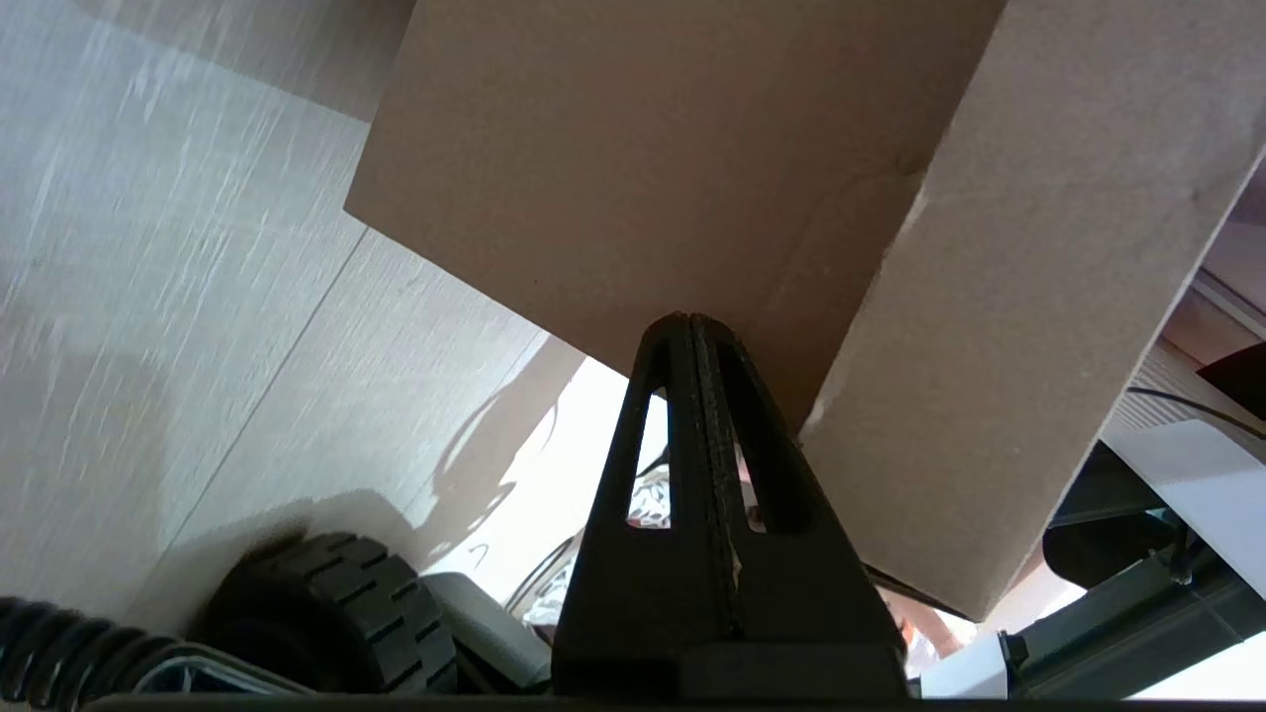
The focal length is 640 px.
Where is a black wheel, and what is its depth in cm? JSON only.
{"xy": [322, 611], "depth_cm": 29.5}
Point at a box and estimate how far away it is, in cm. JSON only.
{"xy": [565, 141], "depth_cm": 15.6}
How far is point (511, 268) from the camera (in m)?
0.16
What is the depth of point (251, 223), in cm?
21.5
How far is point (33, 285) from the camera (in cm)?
17.3
